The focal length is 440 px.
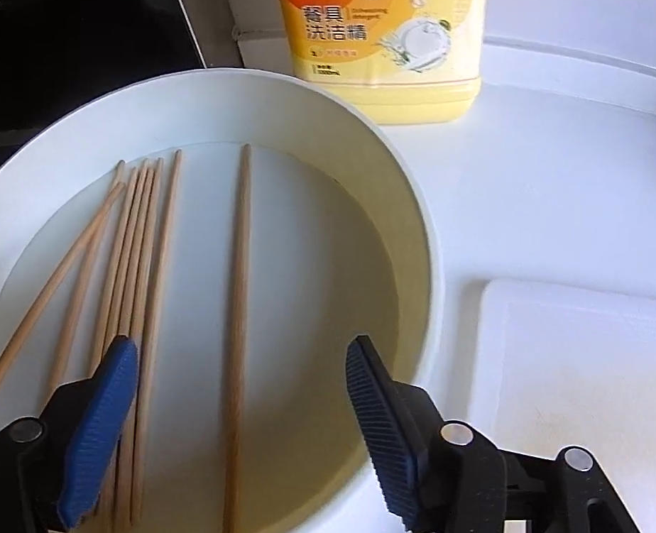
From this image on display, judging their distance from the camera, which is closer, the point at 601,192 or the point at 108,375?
the point at 108,375

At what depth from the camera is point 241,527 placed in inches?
6.66

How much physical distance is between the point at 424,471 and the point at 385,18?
0.807 ft

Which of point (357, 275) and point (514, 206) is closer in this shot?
point (357, 275)

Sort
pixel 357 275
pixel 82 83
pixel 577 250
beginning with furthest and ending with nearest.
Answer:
pixel 82 83 > pixel 577 250 > pixel 357 275

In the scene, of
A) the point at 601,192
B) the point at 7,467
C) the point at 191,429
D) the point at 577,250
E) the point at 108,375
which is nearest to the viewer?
the point at 7,467

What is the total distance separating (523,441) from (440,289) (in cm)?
10.0

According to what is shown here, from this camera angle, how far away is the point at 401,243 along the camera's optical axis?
21.3cm

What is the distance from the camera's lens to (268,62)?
1.166 ft

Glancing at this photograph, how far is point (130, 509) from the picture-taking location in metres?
0.172

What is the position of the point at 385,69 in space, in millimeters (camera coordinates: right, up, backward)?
(42, 128, -267)

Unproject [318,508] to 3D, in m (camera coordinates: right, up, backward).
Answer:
(0.000, -0.079, -0.129)

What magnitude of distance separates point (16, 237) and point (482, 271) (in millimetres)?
312

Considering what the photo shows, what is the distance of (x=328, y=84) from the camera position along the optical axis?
284mm

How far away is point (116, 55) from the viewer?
28.3 centimetres

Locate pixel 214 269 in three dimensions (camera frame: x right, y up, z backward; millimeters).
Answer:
(-63, -2, -240)

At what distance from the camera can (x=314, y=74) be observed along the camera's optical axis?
0.279 meters

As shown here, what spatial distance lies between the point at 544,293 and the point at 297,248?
5.74 inches

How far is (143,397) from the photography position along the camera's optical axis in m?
0.201

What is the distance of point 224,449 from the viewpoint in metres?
0.189

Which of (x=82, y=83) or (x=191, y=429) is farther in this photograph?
(x=82, y=83)

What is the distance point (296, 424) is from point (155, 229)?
14.9cm

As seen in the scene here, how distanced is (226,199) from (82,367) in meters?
0.134
